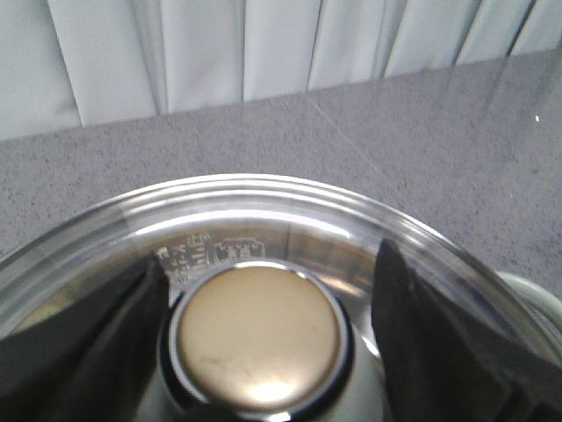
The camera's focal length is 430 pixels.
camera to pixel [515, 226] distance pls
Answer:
About 412 mm.
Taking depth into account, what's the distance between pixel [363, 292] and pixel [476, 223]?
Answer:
About 245 mm.
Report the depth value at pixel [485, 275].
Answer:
About 185 mm.
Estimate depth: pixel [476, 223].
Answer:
About 410 mm.
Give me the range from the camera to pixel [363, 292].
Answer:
About 213 mm.
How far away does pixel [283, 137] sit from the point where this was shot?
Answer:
About 493 mm.
